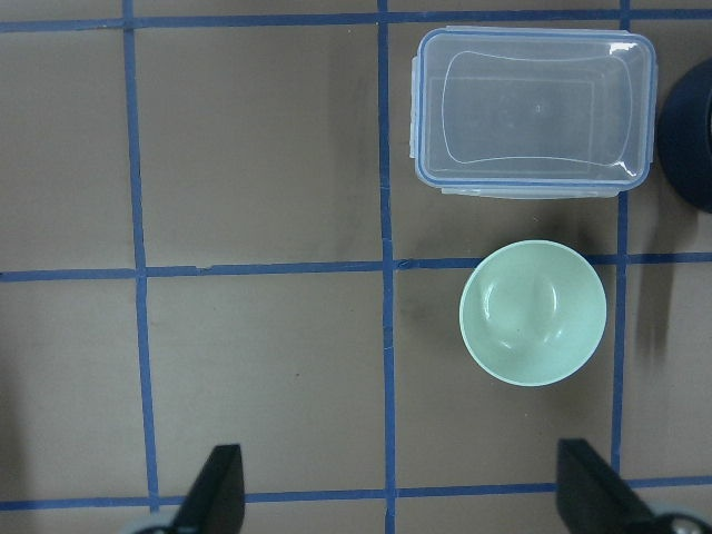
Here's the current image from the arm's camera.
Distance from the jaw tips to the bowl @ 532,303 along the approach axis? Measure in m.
0.36 m in the pointing direction.
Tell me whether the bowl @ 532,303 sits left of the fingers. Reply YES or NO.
NO
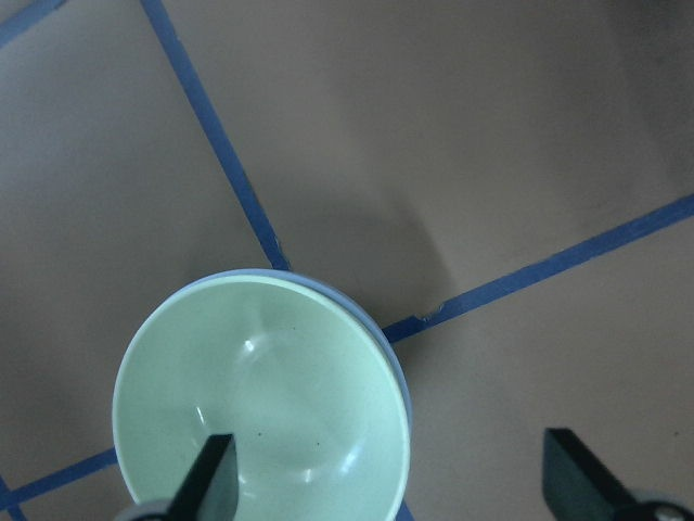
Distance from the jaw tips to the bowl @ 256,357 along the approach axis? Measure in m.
0.11 m in the pointing direction.
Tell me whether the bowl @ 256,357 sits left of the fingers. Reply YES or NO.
YES
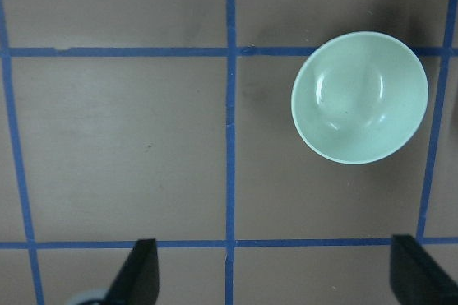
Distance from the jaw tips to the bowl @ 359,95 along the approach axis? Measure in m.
0.27 m in the pointing direction.
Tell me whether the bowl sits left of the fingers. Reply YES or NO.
NO
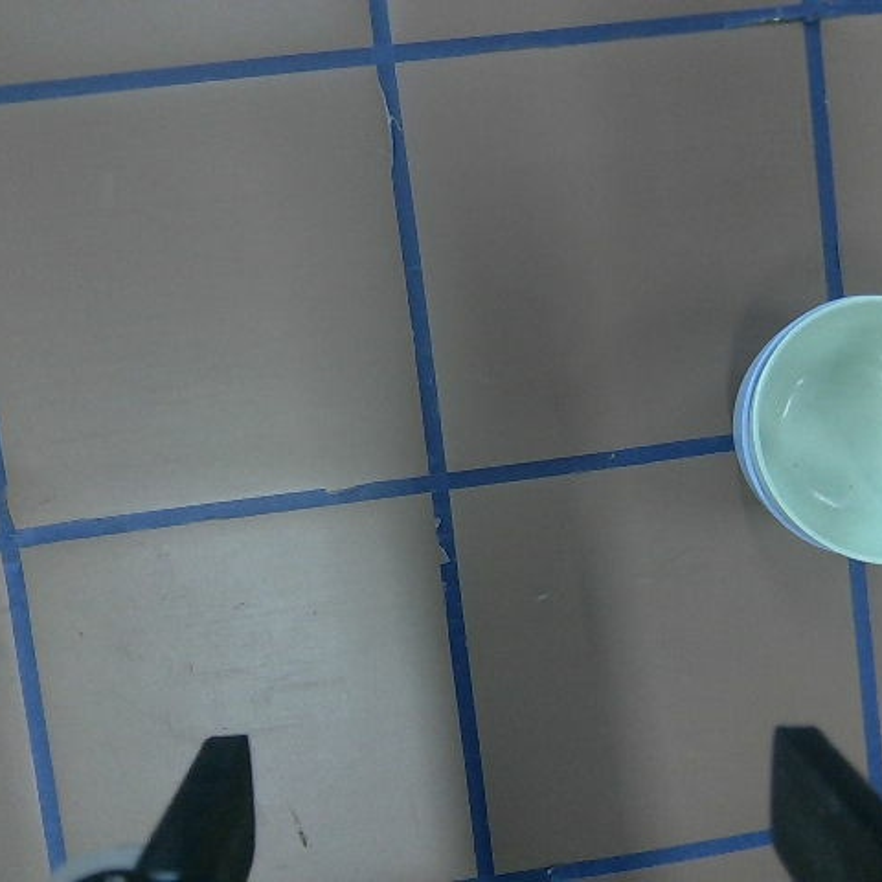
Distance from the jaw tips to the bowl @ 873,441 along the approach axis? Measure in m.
0.33 m in the pointing direction.
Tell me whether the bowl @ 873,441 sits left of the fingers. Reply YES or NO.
NO
